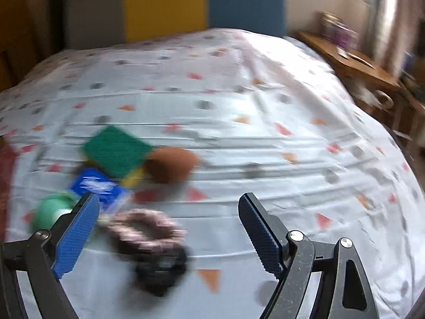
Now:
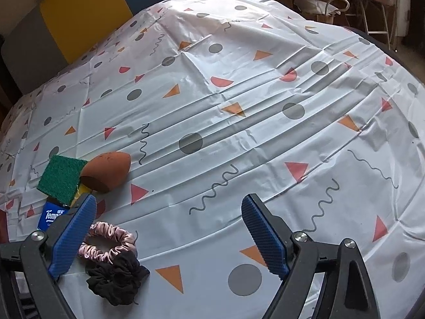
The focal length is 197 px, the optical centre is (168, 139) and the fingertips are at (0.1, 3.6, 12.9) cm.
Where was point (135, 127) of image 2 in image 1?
[203, 135]
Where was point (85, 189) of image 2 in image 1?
[143, 172]
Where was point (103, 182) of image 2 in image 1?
[168, 173]
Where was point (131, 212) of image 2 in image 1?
[185, 210]
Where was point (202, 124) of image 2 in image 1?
[264, 159]
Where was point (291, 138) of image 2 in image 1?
[324, 196]
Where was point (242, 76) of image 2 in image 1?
[300, 132]
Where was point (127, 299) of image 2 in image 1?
[160, 290]
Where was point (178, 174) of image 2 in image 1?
[237, 192]
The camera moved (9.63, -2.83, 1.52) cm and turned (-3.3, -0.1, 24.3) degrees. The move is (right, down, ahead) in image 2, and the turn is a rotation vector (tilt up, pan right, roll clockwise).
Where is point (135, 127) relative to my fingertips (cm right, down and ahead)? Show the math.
Same point in image 1: (203, 135)
Lens distortion: small
With the camera's turn undone = (203, 135) rotated by (3.3, 0.1, -24.3) degrees = (196, 110)
Parallax in x = 196 - 135 = 61 px
Pixels from centre = 196 - 168 = 28 px
Depth = (focal length × move right - pixels from centre × move ahead) / parallax = (197 × 9.63 - 28 × 1.52) / 61 = (1897.11 - 42.56) / 61 = 1854.55 / 61 = 30.4 cm
Right of the camera = (x - centre x) × depth / focal length = (135 - 168) × 30.4 / 197 = -5.1 cm
Down from the camera = (y - centre y) × depth / focal length = (127 - 139) × 30.4 / 197 = -1.9 cm
Offset = (right, down, depth) - fingertips = (-5.1, -1.9, 30.4) - (0.1, 3.6, 12.9) = (-5.2, -5.5, 17.5) cm
Is that point where the fingertips would close? no
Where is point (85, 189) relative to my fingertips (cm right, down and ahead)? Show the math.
Same point in image 1: (143, 172)
Lens distortion: too large to triangulate
Depth ≈ 24.6 cm
Right of the camera ≈ -11.2 cm
Down from the camera ≈ 6.7 cm
Offset = (right, down, depth) - fingertips = (-11.2, 6.7, 24.6) - (0.1, 3.6, 12.9) = (-11.3, 3.1, 11.7) cm
Is that point where the fingertips would close? no
